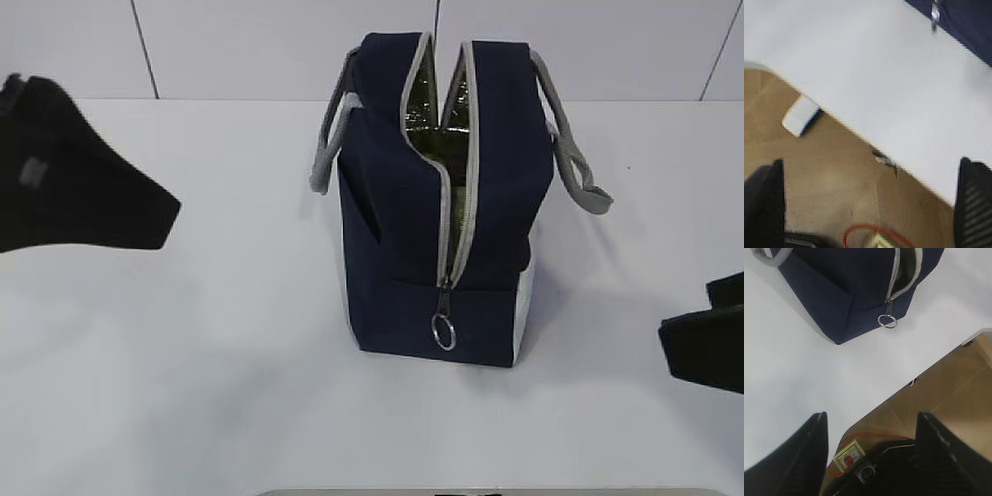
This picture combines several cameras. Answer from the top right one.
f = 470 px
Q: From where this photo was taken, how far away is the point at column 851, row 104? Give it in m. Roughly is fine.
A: 0.39 m.
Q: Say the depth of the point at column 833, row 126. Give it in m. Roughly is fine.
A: 1.23 m.
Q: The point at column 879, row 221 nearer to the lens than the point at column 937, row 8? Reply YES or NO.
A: NO.
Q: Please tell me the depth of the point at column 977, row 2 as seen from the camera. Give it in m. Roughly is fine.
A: 0.30 m.
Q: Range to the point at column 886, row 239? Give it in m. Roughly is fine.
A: 1.10 m.
